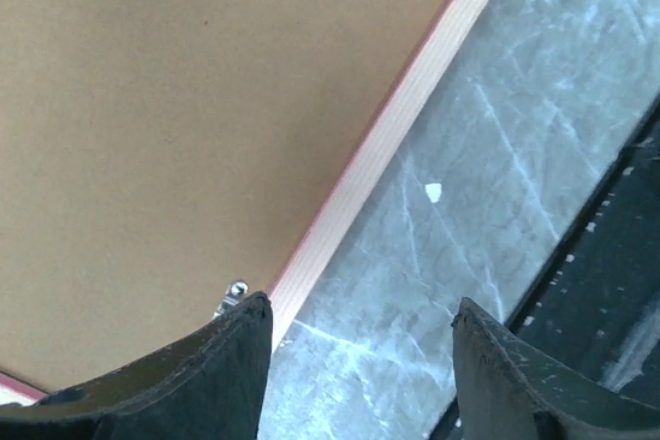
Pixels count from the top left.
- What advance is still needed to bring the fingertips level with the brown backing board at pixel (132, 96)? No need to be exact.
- Still 4in.
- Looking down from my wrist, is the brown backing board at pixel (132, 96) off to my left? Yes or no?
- yes
